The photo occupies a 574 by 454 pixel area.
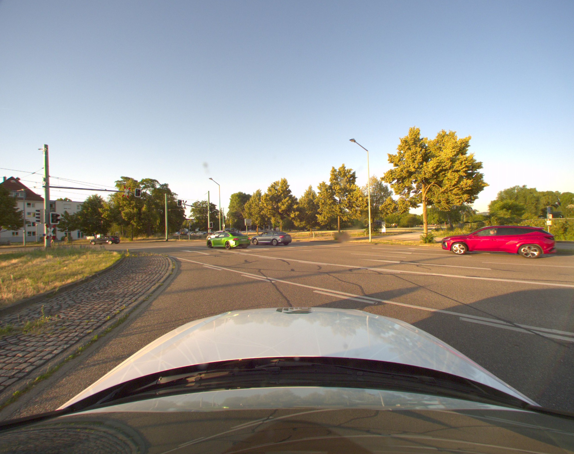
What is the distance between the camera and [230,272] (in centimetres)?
760

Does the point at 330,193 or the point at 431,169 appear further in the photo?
the point at 330,193

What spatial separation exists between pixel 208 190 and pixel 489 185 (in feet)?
121

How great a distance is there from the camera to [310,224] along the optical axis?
125 feet

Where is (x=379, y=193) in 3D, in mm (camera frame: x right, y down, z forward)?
(13500, -4809, 32771)

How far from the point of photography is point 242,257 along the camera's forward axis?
1209cm

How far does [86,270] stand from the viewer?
24.6 feet

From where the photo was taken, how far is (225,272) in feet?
24.9

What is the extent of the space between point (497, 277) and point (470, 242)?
22.2 ft

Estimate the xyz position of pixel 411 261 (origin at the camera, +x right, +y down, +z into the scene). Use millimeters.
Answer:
(5476, 1583, 9738)

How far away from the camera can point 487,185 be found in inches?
685

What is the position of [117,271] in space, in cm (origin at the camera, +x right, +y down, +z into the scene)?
(-635, 163, 787)

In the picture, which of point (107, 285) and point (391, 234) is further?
point (391, 234)

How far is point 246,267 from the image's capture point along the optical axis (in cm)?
856

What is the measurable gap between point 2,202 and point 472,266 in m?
59.0

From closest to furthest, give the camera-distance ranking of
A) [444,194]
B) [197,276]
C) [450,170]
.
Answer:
[197,276] → [450,170] → [444,194]

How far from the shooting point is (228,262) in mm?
9923

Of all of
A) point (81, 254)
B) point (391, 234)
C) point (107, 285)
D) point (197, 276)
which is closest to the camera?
point (107, 285)

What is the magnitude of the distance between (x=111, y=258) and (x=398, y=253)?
15643mm

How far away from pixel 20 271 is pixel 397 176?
2361 centimetres

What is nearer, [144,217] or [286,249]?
[286,249]

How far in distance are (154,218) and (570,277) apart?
174 ft

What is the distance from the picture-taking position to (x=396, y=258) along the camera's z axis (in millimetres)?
10821
